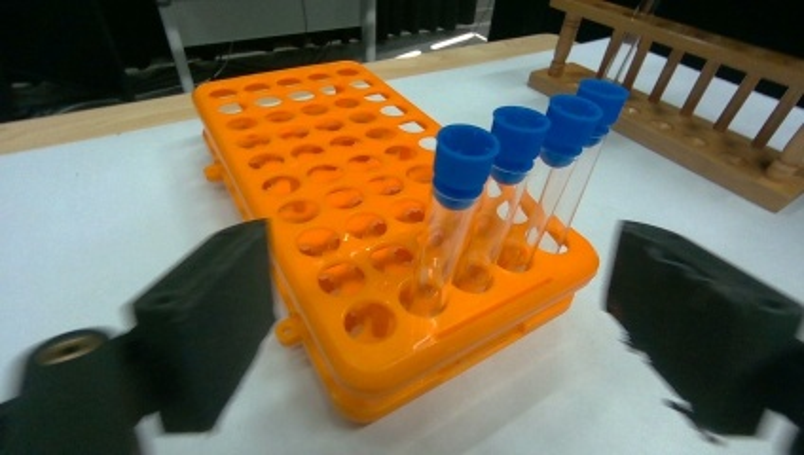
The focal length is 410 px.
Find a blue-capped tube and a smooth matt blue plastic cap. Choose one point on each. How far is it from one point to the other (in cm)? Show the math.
Blue-capped tube: at (573, 112), depth ≈ 13.3 cm
Smooth matt blue plastic cap: at (467, 146), depth ≈ 11.2 cm
Offset across the image ≈ 4.1 cm
Depth offset = 13.3 - 11.2 = 2.1 cm
Distance = √(offset across the image² + depth offset²) = √(4.1² + 2.1²) = 4.6 cm
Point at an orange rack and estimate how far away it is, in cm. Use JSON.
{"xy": [319, 137], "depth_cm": 23.5}
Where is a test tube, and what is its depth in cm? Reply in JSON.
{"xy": [520, 126], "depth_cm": 12.2}
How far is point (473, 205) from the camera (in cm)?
11.8
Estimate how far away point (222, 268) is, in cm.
7.3
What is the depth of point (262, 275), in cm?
8.7
